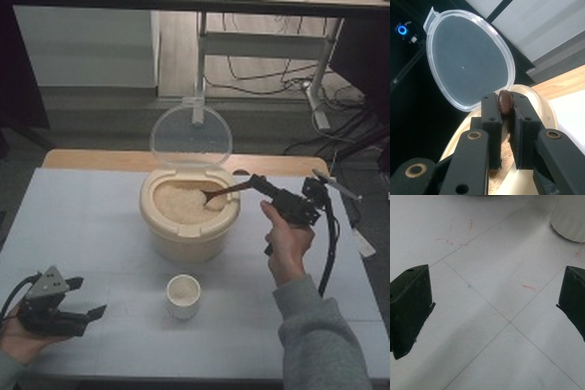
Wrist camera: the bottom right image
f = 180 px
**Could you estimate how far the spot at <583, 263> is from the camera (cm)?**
About 19.5 cm from the camera.

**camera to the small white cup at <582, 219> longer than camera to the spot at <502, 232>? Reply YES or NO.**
NO

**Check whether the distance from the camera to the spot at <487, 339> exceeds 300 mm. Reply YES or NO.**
NO

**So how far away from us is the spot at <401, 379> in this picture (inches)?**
It's roughly 4.8 in from the lens.

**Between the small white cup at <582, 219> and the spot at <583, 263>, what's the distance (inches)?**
Close to 1.8 in.

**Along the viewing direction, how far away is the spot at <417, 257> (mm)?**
Close to 178 mm.

